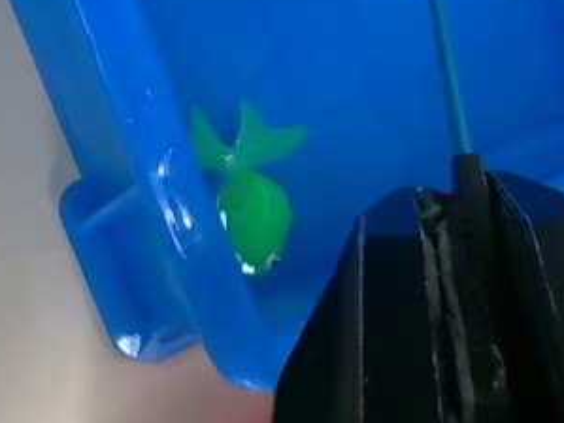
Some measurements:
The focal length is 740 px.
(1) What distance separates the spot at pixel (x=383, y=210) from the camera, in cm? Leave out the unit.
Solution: 8.1
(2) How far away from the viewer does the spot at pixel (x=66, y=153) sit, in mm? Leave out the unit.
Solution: 193
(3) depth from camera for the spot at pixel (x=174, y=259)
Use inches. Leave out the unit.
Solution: 4.9
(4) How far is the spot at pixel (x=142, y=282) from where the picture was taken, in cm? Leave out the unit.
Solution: 17.8
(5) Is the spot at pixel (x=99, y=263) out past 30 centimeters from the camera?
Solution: No
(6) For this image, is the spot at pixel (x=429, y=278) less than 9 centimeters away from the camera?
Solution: Yes
